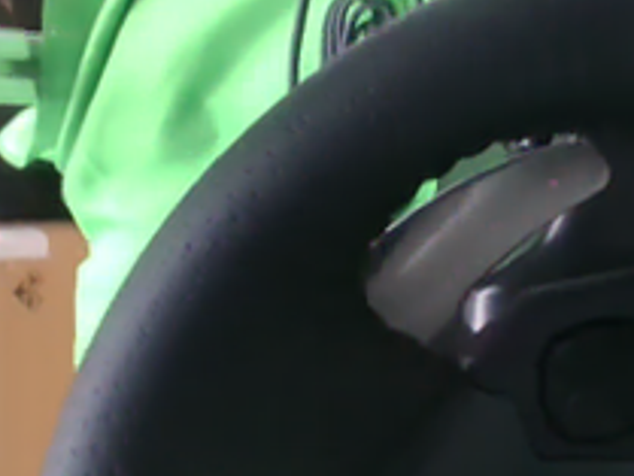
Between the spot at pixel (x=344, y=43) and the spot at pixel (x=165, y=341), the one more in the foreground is the spot at pixel (x=165, y=341).
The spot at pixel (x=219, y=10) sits 59.6 centimetres from the camera.
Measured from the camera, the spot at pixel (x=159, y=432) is 24.6 centimetres away.
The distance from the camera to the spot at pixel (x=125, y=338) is 24.5 centimetres.
